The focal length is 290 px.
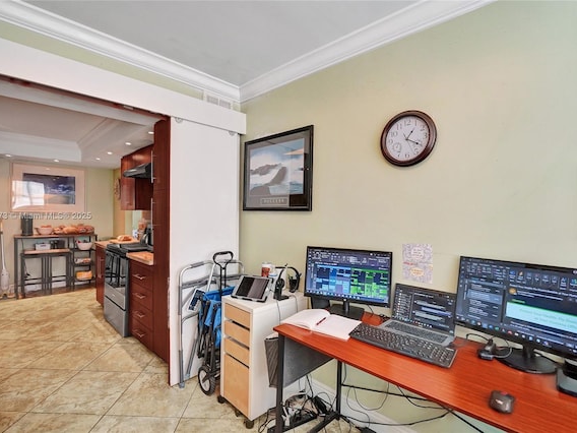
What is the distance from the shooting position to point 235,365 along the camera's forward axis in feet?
6.62

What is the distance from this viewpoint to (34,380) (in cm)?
242

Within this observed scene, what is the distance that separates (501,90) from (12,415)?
3705mm

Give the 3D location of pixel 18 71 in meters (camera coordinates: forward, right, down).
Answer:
(1.66, -1.58, -0.85)

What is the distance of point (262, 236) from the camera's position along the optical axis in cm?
269

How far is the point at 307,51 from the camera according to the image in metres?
2.18

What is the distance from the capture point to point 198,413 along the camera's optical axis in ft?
6.78

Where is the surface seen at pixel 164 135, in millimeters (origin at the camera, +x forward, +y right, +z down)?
(2449, -1069, -692)

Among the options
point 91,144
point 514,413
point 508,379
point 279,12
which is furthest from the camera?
point 91,144

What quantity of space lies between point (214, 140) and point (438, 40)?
1843 mm

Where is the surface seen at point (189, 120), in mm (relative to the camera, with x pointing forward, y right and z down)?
(2419, -840, -813)

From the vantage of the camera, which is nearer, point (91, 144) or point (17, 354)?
point (17, 354)

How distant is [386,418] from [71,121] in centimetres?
439

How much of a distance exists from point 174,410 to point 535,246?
2493 millimetres

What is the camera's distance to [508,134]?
1459mm

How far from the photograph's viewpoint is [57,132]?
13.2ft

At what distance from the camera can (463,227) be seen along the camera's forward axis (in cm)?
159

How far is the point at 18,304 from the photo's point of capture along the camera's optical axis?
4.30 metres

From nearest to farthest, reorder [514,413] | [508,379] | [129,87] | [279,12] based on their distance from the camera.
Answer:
[514,413], [508,379], [279,12], [129,87]

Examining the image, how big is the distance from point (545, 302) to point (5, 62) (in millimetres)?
3022

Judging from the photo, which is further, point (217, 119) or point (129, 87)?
point (217, 119)

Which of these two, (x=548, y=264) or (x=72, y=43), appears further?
(x=72, y=43)

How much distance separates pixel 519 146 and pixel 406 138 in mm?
563
